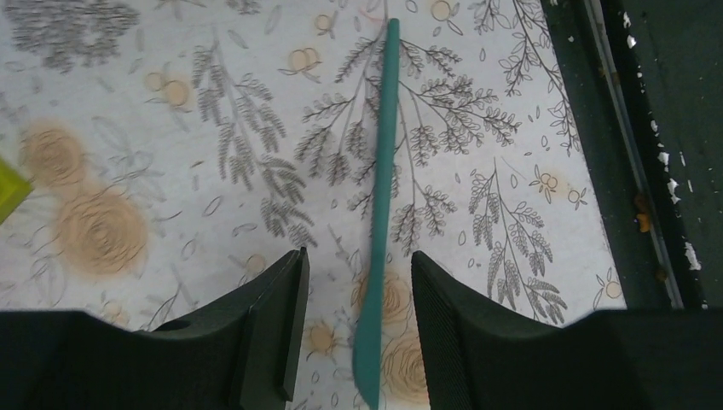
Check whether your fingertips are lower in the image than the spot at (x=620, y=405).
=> no
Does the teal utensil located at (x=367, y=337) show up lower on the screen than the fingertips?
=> yes
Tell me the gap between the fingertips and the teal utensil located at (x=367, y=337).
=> 56mm
